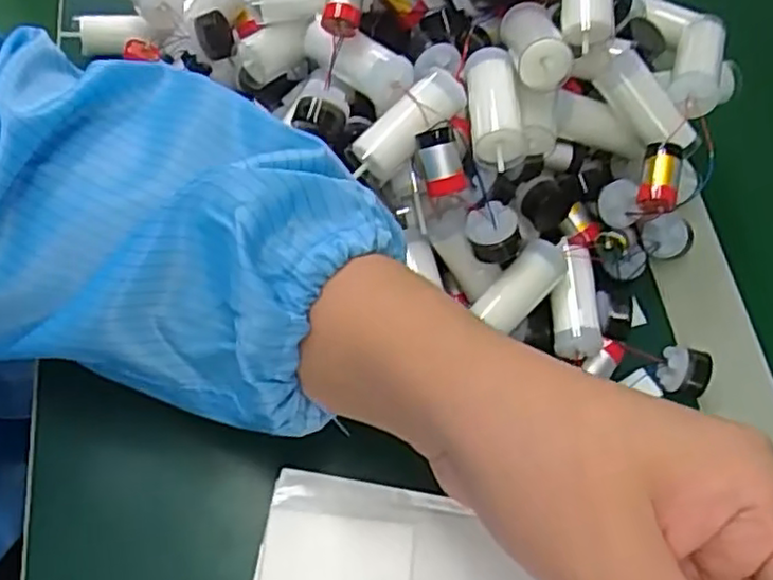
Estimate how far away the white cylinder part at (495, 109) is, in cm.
28.7
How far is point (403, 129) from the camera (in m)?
0.28
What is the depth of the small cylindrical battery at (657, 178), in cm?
30.4
